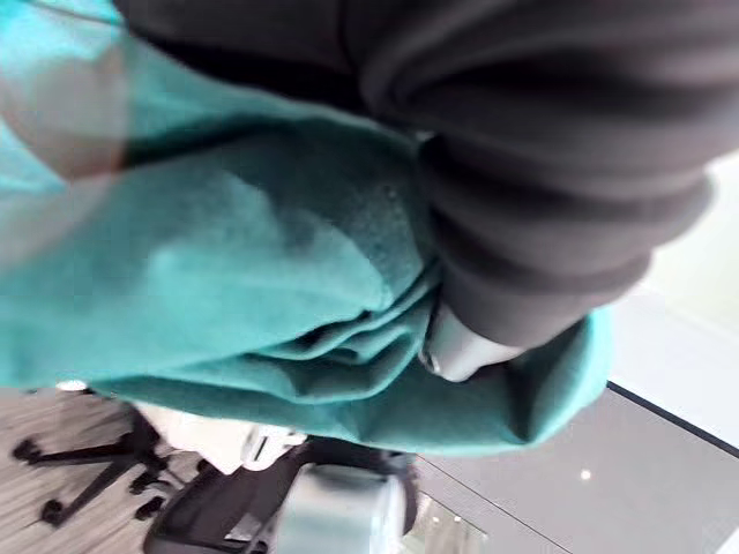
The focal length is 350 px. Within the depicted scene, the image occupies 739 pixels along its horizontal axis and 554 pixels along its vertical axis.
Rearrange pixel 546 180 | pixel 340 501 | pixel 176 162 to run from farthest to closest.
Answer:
pixel 340 501
pixel 176 162
pixel 546 180

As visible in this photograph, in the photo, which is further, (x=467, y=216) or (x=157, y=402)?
(x=157, y=402)

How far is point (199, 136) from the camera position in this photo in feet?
0.24

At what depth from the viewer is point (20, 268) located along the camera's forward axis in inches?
3.03

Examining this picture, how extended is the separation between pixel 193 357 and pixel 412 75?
7.5 cm

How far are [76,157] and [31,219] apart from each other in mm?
18

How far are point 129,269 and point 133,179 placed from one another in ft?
0.06

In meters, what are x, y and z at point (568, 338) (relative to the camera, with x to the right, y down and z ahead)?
(0.042, 0.011, 0.078)

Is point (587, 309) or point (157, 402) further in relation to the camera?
point (157, 402)

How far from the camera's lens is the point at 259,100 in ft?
0.23

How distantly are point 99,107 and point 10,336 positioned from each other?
0.179 ft

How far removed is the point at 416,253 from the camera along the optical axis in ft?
0.26

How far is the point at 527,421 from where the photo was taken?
88 mm

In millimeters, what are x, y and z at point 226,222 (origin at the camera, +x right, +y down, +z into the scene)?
(-32, -14, 72)

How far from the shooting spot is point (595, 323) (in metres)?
0.07

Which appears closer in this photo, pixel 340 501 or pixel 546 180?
pixel 546 180

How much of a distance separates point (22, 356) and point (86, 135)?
0.168 ft

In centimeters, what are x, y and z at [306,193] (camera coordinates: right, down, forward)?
(-1.6, -2.1, 7.6)

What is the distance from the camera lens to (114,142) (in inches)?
2.86

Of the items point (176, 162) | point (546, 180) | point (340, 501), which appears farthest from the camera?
point (340, 501)

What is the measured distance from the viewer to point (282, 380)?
8.9 centimetres

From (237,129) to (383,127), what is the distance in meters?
0.03

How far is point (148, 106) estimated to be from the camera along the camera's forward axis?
0.226 feet
